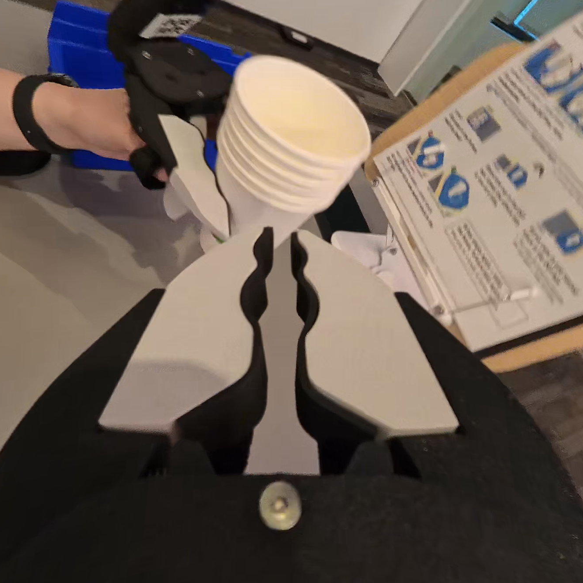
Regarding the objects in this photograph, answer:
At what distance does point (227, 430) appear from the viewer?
0.072 m

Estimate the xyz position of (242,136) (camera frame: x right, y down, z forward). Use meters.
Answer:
(-0.028, -0.089, 0.193)

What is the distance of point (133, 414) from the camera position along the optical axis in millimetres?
65

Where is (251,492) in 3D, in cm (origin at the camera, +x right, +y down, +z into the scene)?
(-0.6, 2.8, 5.3)

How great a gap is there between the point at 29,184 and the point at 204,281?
1.405ft

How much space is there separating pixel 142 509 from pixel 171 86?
263mm

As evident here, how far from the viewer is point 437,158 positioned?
437 mm

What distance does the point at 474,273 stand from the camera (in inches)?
15.62

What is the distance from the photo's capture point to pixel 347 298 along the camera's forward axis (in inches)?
3.65

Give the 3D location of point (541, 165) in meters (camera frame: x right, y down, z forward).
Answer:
(0.262, -0.136, 0.369)

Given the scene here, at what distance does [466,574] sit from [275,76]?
251mm

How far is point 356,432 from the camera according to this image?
0.225ft

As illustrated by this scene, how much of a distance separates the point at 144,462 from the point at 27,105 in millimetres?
347

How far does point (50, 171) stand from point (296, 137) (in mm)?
344

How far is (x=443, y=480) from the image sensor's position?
0.059 metres

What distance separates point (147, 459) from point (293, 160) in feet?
0.539

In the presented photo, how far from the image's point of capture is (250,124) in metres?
0.183

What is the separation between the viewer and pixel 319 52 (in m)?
2.866
